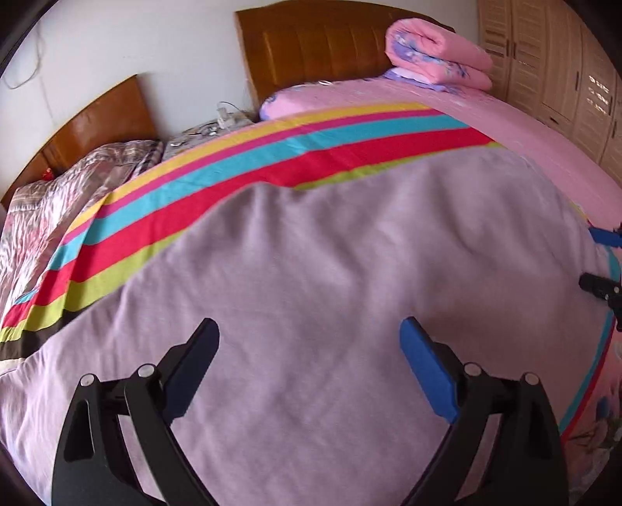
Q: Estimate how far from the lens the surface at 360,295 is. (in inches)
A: The depth is 5.6in.
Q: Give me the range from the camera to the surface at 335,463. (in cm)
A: Looks like 8.7cm.
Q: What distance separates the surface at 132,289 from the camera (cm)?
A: Depth: 15.5cm.
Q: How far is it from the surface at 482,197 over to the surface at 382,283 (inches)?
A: It's about 5.1in.
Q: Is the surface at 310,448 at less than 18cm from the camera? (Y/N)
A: Y
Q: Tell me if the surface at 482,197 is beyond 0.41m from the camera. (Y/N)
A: N
